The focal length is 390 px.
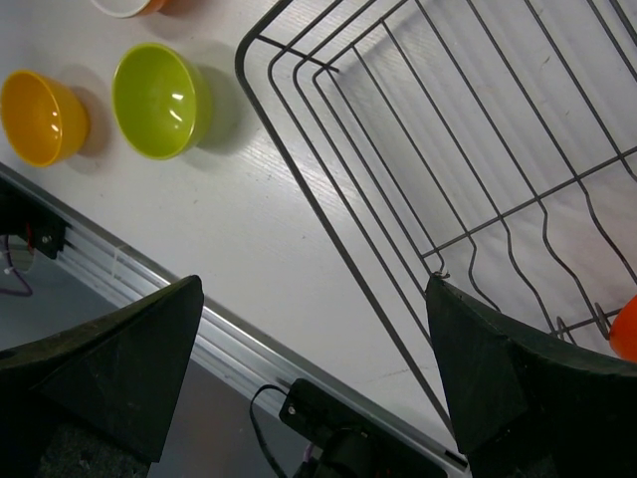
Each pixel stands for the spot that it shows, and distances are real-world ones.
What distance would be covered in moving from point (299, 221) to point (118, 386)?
0.333 metres

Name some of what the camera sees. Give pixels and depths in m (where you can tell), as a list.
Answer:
- lime green bowl [159, 100]: 0.423 m
- dark wire dish rack [467, 149]
- yellow-orange bowl [43, 117]: 0.500 m

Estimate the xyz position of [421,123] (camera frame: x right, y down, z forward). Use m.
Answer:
(0.084, -0.100, 0.345)

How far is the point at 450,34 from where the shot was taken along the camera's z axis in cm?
32.0

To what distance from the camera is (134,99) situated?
414 mm

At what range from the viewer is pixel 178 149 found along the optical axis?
15.30 inches

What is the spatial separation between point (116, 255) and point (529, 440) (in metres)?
0.573

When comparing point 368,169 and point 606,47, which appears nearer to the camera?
point 606,47

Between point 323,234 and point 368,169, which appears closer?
point 368,169

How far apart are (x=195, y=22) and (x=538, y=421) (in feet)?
1.518

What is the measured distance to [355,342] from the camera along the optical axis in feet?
1.410

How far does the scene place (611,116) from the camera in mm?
290

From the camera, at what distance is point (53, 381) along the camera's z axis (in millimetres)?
70

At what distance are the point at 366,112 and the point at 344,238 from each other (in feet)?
0.413

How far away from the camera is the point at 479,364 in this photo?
3.85 inches

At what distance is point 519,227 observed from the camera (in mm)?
334

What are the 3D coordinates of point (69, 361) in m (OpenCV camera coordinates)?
(-0.049, 0.024, 0.074)

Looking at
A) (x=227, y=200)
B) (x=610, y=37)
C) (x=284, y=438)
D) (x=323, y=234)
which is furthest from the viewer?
(x=284, y=438)
